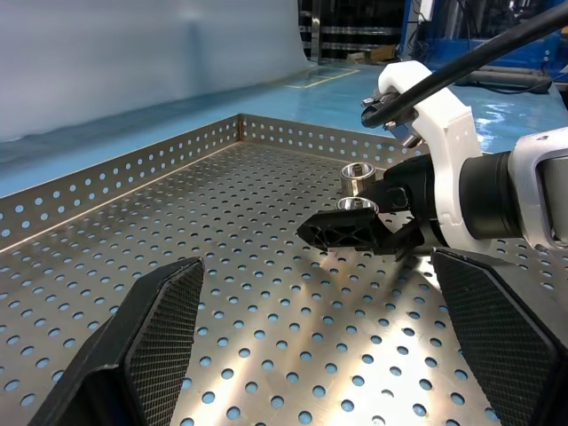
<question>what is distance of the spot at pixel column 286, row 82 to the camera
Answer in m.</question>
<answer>0.877 m, roughly.</answer>
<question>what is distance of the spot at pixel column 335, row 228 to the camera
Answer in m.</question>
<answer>0.239 m, roughly.</answer>
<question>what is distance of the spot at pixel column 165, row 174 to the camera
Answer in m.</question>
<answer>0.388 m, roughly.</answer>
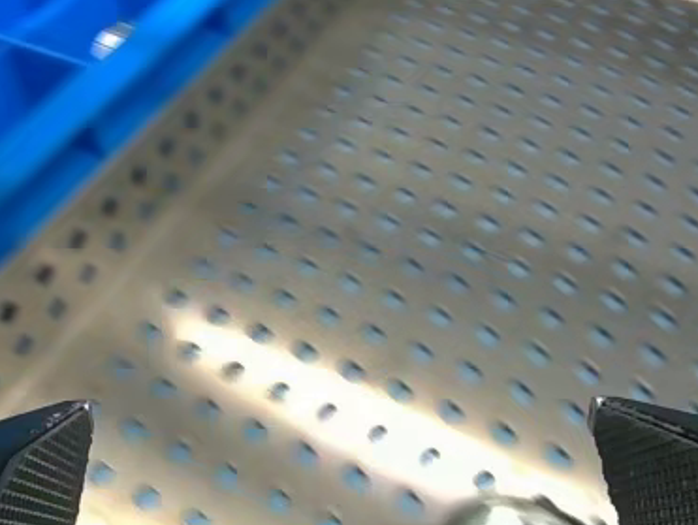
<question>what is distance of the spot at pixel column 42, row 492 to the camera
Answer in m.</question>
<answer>0.078 m, roughly.</answer>
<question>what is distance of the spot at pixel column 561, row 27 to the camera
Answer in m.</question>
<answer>0.382 m, roughly.</answer>
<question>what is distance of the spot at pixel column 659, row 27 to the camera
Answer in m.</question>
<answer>0.386 m, roughly.</answer>
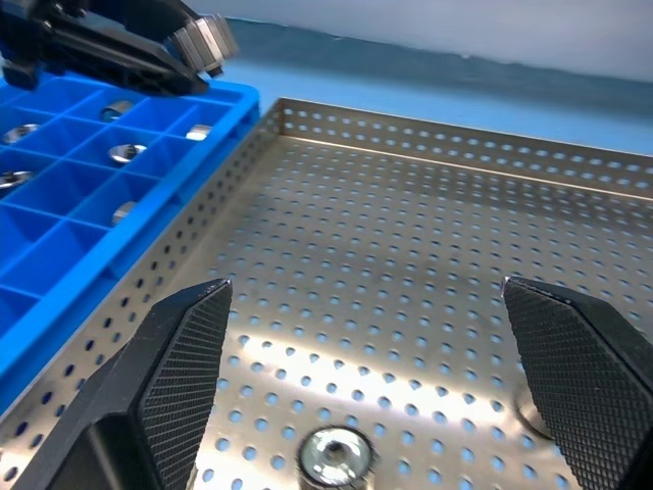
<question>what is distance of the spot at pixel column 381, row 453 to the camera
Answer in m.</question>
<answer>0.220 m, roughly.</answer>
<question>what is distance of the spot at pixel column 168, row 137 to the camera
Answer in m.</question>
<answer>0.364 m, roughly.</answer>
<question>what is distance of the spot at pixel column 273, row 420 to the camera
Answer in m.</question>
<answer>0.231 m, roughly.</answer>
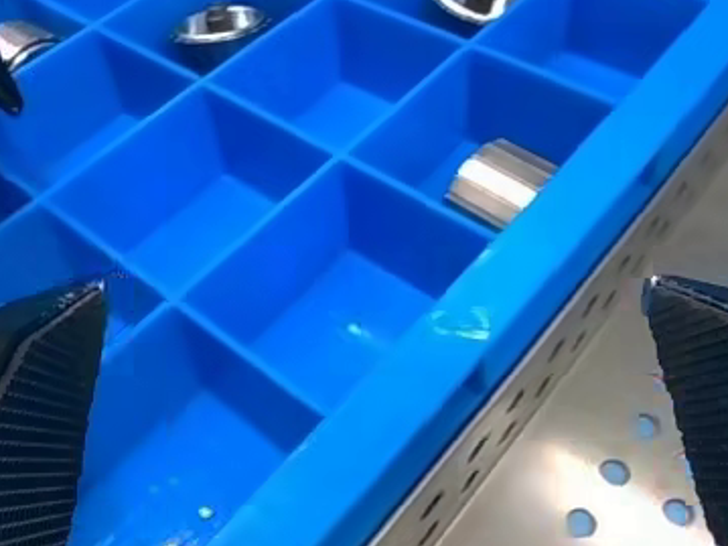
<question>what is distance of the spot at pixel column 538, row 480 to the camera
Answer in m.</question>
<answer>0.196 m, roughly.</answer>
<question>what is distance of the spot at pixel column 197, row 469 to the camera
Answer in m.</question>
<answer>0.195 m, roughly.</answer>
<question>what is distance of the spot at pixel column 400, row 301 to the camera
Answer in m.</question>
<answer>0.220 m, roughly.</answer>
